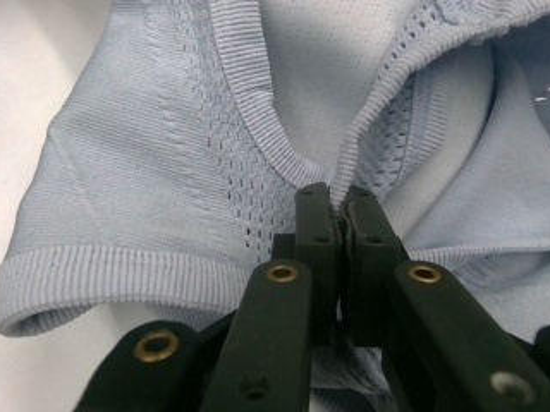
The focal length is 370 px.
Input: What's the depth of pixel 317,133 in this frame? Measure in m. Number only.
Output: 0.122
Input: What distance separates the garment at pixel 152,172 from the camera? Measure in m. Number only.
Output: 0.104
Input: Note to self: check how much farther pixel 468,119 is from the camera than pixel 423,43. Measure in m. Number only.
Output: 0.032
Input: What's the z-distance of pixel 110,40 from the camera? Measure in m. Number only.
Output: 0.115
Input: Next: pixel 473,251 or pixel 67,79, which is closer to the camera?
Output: pixel 473,251
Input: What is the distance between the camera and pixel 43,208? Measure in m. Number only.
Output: 0.096
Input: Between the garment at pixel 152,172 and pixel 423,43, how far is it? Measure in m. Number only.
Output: 0.082
